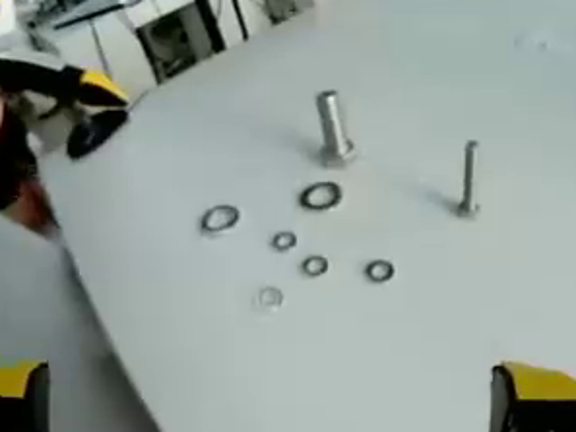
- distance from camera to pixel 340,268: 27.7 centimetres
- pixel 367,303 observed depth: 25.1 centimetres
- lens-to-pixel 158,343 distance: 26.2 centimetres
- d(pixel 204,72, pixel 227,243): 41.1 centimetres
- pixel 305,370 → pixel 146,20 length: 199.9 centimetres
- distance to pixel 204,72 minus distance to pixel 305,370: 40.6 centimetres
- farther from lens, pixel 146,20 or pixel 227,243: pixel 146,20
